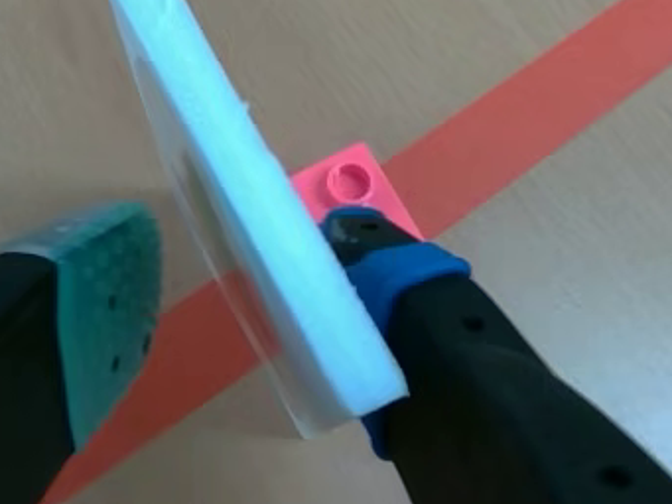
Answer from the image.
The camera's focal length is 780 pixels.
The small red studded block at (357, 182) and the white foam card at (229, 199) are 91 mm apart.
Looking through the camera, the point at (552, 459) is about 69 mm away.
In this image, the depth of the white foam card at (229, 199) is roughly 78 mm.
